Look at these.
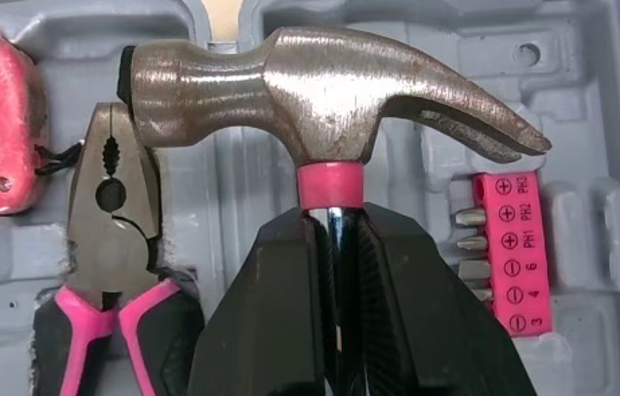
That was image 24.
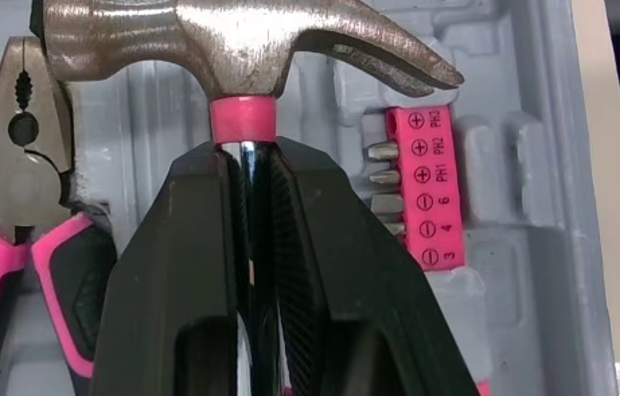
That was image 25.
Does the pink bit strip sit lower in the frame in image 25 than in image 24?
No.
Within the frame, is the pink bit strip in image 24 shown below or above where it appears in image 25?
Below.
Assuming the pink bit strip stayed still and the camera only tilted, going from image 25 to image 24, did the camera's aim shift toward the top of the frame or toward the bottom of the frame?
Toward the top of the frame.
